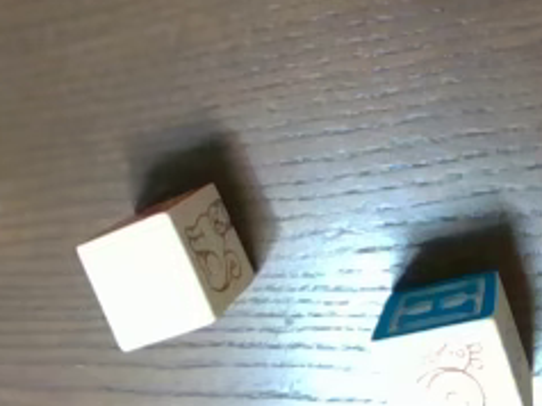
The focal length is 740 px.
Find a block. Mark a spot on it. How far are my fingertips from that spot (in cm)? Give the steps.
Where the fingertips would meet: at (308, 368), depth ~ 9.5 cm
Block: at (167, 268), depth ~ 18.4 cm
Forward = object depth - fingertip depth = 18.4 - 9.5 = 8.9 cm
Right of the fingertips ~ -3.5 cm
Down from the fingertips ~ 0.8 cm
Distance = sqrt(forward**2 + right**2 + down**2) = sqrt(8.9**2 + (-3.5)**2 + 0.8**2) = 9.6 cm
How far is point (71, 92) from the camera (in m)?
0.22
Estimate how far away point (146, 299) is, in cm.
18.7
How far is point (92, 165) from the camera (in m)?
0.22
